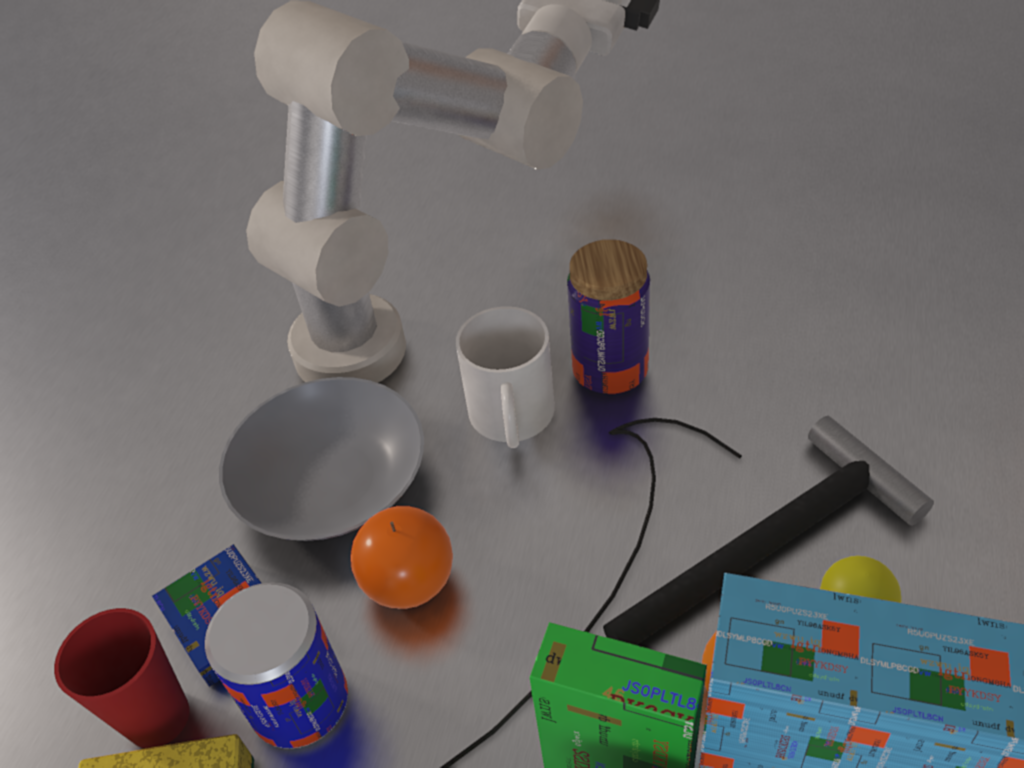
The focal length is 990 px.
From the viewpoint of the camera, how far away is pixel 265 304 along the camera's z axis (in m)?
1.04

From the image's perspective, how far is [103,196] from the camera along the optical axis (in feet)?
3.94

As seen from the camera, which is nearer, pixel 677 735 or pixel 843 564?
pixel 677 735

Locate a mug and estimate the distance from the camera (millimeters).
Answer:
(507, 388), 818 millimeters

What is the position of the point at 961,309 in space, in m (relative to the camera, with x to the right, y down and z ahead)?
(0.430, -0.071, 0.946)

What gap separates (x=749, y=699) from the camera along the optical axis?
48.9cm

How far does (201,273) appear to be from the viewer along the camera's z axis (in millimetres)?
1083

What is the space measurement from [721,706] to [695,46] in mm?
1027

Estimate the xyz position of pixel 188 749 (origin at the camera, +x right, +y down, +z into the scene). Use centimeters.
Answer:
(-22.0, 24.9, 67.3)

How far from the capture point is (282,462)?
883mm

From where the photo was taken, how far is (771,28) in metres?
1.33

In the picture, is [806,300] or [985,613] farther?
[806,300]

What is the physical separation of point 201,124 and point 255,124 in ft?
0.24

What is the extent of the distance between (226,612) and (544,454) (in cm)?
31.6

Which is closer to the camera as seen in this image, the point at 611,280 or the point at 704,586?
the point at 704,586

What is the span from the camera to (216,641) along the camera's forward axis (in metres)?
0.65

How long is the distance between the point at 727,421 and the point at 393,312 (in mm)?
334

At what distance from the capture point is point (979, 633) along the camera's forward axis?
48.9 centimetres
